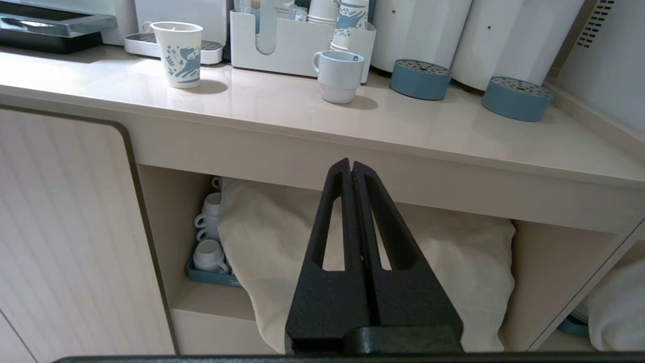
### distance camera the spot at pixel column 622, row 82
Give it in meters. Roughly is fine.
0.64 meters

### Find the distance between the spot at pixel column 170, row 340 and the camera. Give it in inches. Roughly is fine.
31 inches

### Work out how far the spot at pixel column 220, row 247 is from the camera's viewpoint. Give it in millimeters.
803 millimeters

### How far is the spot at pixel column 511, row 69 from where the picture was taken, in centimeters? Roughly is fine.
70 centimeters

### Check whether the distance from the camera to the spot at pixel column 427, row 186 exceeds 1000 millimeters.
nope

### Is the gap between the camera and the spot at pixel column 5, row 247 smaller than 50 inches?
yep

